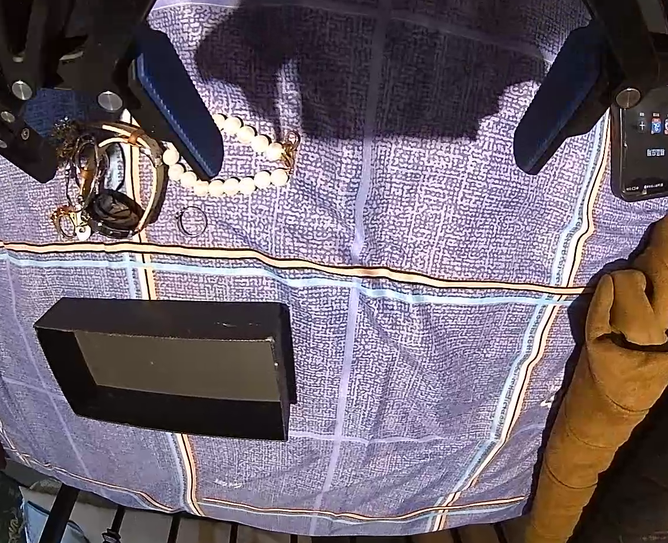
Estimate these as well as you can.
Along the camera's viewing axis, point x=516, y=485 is 35 cm out.
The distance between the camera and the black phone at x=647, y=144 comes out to 17 cm.
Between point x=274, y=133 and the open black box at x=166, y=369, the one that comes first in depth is point x=274, y=133.
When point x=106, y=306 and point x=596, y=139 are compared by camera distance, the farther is point x=106, y=306.
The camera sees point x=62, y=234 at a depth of 21 cm.
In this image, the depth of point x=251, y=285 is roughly 23 cm.
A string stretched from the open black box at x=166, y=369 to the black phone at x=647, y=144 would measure 40 cm.
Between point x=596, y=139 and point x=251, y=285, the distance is 25 cm.
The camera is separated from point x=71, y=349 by 25 cm.
